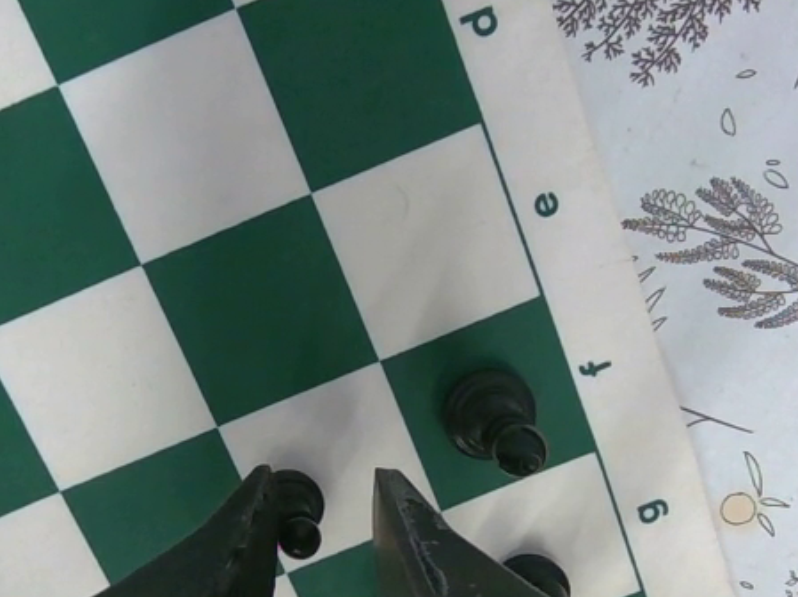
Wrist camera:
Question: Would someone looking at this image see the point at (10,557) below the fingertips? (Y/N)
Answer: Y.

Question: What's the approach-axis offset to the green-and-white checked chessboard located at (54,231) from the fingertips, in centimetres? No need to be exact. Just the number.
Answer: 4

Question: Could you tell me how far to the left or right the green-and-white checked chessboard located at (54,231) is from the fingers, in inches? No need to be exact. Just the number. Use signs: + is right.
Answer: -2

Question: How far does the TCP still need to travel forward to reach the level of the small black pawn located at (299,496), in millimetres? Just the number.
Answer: 7

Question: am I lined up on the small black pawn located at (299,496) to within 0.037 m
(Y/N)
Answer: Y.

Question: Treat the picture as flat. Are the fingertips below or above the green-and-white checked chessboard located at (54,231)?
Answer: Below.

